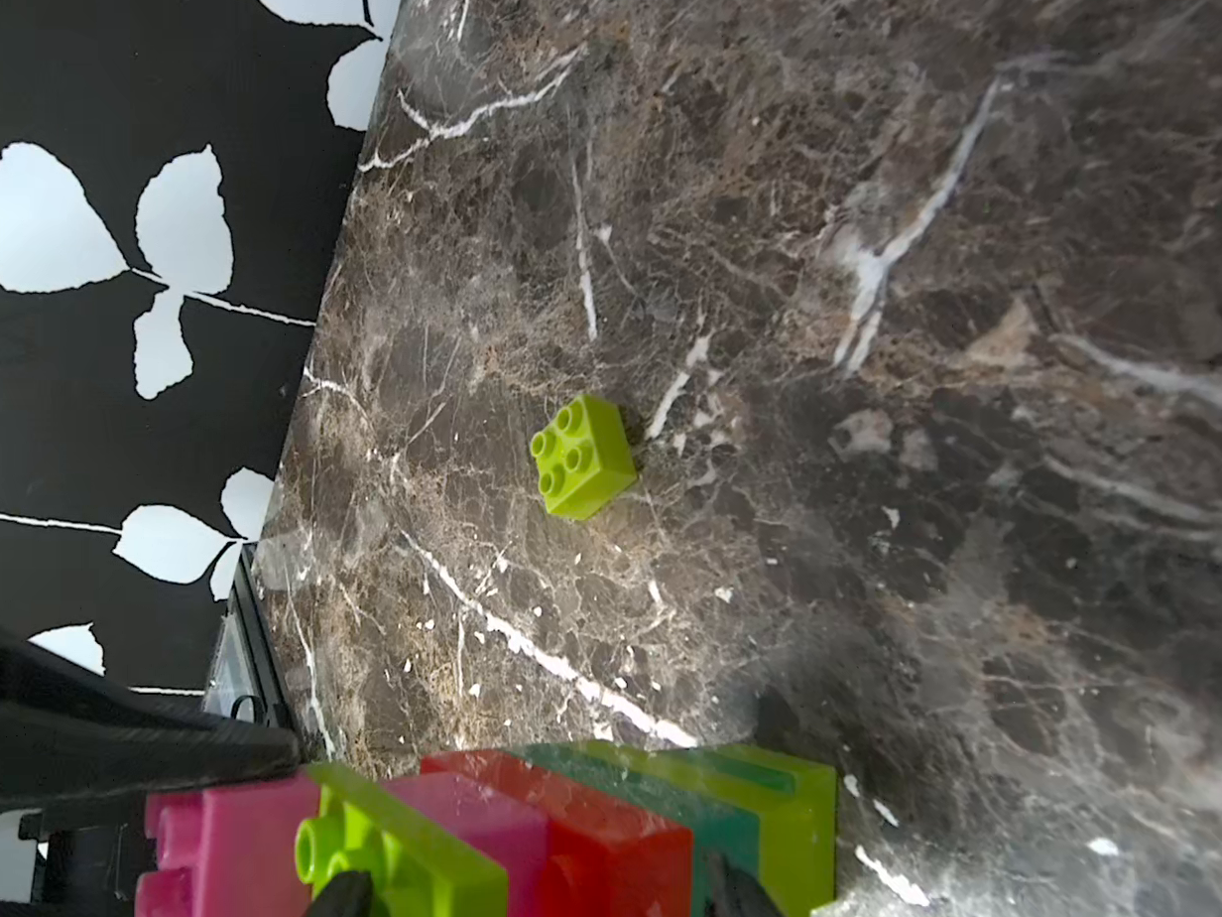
How wide must the gripper open to fit around the lime green brick at (578, 450)? [cm] Digits only.
Answer:
3.5
Let me know the depth of the pink brick at (221, 900). [cm] Digits only.
Answer:
11.5
